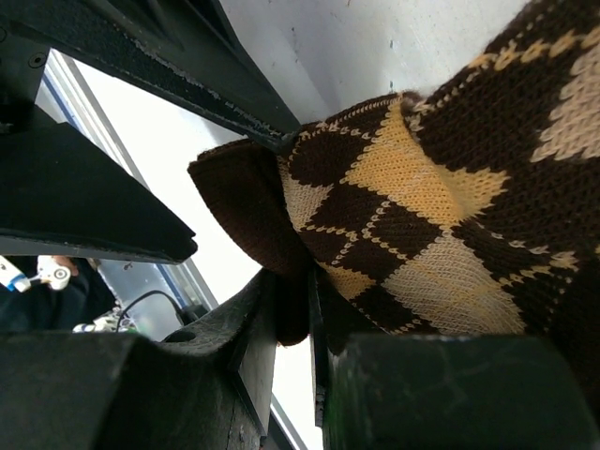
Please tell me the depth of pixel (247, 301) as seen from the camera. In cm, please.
9.9 cm
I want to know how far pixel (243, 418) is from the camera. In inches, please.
2.8 in
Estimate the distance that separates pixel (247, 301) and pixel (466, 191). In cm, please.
6.2 cm
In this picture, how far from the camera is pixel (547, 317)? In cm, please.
7.3 cm
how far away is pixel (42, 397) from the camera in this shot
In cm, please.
3.1 cm
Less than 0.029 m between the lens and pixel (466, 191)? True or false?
False
